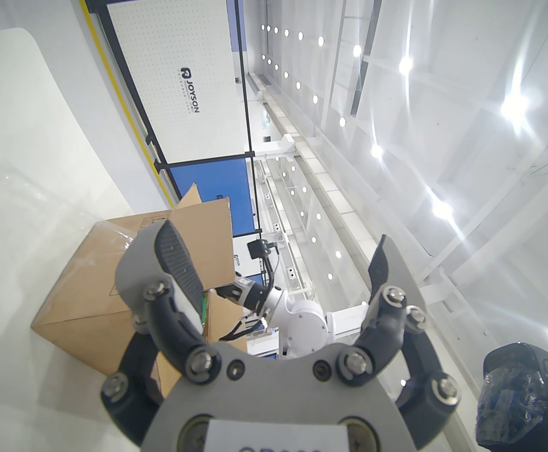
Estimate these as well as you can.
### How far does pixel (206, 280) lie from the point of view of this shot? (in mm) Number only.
292

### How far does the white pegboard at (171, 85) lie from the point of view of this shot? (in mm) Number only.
1905

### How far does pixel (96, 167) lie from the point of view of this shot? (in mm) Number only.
437

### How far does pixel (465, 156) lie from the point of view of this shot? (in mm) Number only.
2491

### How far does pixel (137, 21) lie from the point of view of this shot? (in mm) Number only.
1500

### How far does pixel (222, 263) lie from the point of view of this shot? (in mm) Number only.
314

